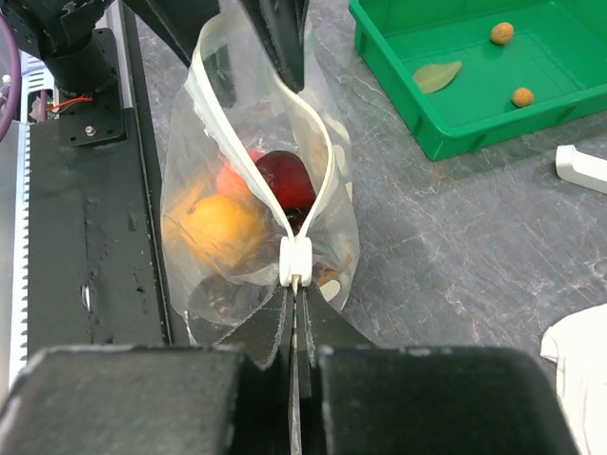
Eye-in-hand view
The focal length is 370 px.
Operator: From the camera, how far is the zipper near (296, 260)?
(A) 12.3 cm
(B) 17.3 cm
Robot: (A)
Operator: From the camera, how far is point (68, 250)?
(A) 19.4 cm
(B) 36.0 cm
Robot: (B)
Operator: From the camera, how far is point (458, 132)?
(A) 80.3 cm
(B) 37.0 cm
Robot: (B)
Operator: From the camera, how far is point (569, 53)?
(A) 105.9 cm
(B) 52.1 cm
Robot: (B)
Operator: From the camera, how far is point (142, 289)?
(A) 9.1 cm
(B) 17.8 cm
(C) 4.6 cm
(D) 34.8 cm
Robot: (D)
